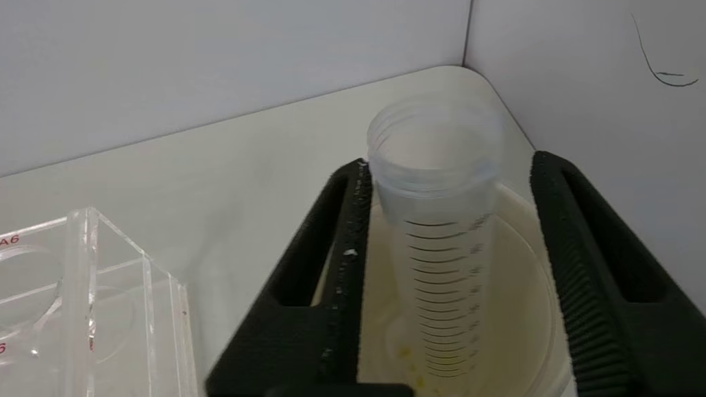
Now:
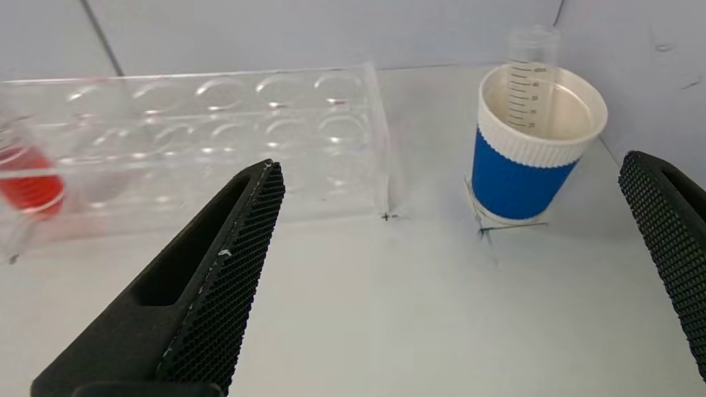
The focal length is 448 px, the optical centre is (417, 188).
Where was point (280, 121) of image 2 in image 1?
out of view
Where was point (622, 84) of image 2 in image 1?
[596, 126]
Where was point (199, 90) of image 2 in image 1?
out of view
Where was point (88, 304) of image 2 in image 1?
out of view
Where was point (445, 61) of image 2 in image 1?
[309, 88]
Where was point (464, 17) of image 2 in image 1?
[316, 20]
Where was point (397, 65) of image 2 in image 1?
[231, 111]
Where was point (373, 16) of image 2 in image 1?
[148, 53]
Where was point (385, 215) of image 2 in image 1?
out of view
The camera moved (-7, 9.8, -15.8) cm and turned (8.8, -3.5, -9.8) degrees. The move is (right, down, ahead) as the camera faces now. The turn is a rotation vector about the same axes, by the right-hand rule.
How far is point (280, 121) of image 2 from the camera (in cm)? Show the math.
Match in image 1: out of view, so can't triangulate
Depth ≈ 30.2 cm
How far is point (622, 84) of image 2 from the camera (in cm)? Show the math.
Match in image 1: (596, 126)
Lens distortion: small
Corrected for the turn = (596, 126) rotated by (-8.8, 3.5, 9.8) degrees = (630, 229)
Parallax in y = 229 - 84 = 145 px
Pixels from centre = 229 - 188 = 41 px
Depth = (focal length × move down - pixels from centre × move ahead) / parallax = (448 × 9.8 - 41 × (-15.8)) / 145 = (4390.4 - (-647.8)) / 145 = 5038.2 / 145 = 34.7 cm
